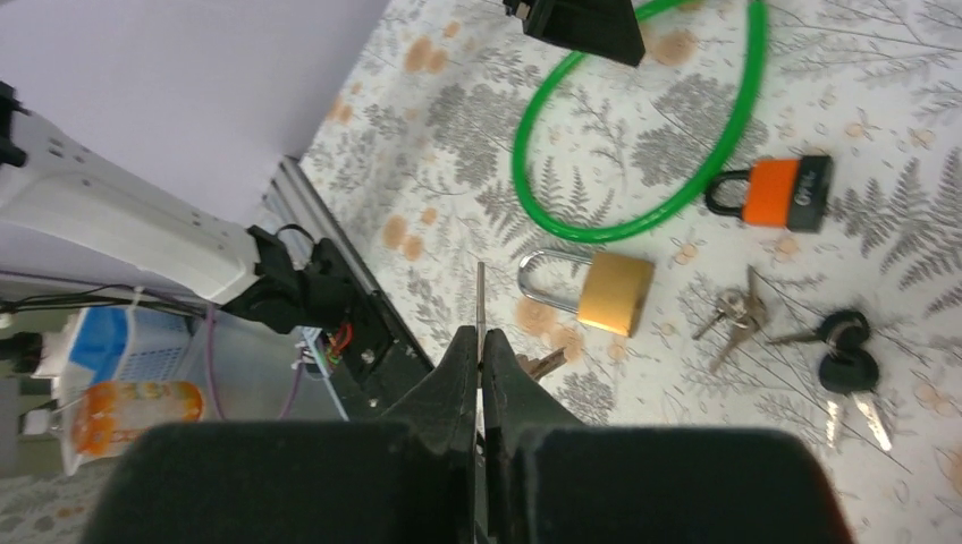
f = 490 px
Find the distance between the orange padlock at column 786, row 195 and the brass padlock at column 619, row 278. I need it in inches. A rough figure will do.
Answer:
~5 in
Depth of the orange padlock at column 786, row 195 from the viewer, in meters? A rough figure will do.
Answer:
~0.30 m
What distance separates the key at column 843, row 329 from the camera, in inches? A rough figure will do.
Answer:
~11 in
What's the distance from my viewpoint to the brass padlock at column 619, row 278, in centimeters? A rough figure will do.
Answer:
~36 cm
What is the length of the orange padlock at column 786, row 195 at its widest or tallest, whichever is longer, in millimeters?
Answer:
~73 mm
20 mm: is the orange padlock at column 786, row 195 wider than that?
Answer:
yes
